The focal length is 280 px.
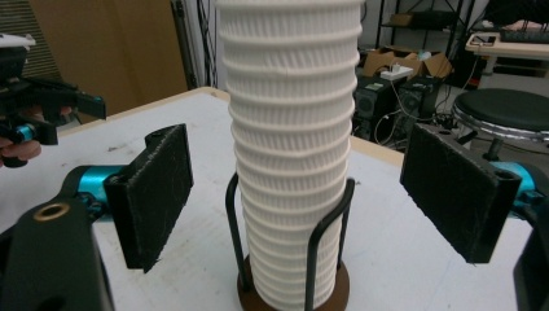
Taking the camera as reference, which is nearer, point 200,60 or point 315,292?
point 315,292

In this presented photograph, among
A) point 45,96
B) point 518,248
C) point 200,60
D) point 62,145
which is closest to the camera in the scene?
point 518,248

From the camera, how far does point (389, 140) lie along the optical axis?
1.764 m

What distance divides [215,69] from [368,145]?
118.8 cm

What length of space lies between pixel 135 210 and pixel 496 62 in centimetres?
193.0

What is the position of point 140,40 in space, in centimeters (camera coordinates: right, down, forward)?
(-87.5, -74.7, 183.1)

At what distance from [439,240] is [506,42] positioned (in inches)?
48.56

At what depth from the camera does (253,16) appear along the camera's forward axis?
0.416 feet

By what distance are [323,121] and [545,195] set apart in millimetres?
95

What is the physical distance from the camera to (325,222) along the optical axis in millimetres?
174

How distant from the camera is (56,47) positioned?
5.142 feet

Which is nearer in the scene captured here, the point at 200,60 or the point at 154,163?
the point at 154,163

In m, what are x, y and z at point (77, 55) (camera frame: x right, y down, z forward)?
(-1.159, -0.588, 1.641)

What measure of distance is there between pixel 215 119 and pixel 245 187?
45.6 cm

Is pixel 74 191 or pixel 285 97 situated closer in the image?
pixel 74 191

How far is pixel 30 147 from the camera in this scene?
353 millimetres

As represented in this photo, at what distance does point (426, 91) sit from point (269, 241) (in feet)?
5.498

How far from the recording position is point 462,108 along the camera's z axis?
0.926 m

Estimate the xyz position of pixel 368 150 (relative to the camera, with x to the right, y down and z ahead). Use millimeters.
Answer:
(165, -7, 493)

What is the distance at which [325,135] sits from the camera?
0.512ft

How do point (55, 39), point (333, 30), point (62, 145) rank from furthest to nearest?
point (55, 39) > point (62, 145) > point (333, 30)

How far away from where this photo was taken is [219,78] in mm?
1553

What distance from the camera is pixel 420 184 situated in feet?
0.329
